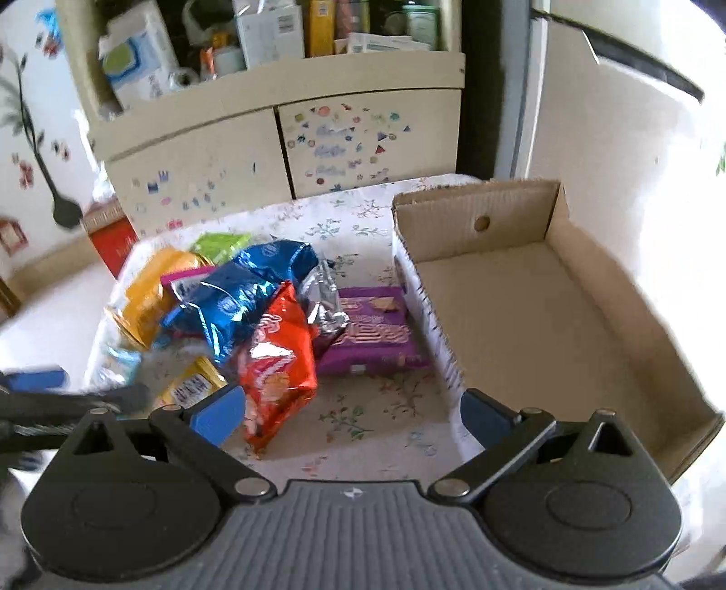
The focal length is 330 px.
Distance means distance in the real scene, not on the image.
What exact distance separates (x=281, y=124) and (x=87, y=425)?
0.43m

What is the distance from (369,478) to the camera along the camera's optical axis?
0.22 m

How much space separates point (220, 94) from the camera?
1.123ft

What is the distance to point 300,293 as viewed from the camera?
25.7 cm

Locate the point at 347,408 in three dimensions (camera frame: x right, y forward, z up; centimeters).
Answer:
(-0.4, 25.5, -7.6)

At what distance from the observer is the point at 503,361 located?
0.26 m

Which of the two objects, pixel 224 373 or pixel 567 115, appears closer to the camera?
pixel 224 373

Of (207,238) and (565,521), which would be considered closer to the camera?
(565,521)

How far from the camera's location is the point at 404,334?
0.842 ft

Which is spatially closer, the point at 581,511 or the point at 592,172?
the point at 581,511

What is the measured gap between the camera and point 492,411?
10.1 cm

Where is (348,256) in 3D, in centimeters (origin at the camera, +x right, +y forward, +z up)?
(-0.4, 37.1, 5.9)

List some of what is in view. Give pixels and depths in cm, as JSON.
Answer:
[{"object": "red packet", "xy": [277, 363], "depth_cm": 21.5}, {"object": "purple packet", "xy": [372, 336], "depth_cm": 25.1}, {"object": "empty cardboard box", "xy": [536, 309], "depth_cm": 28.6}]

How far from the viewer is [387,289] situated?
32.4 cm

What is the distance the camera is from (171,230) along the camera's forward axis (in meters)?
0.47

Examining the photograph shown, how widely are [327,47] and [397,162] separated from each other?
203 mm

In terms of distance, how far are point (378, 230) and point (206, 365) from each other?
25.1 cm

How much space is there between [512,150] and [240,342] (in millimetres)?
485
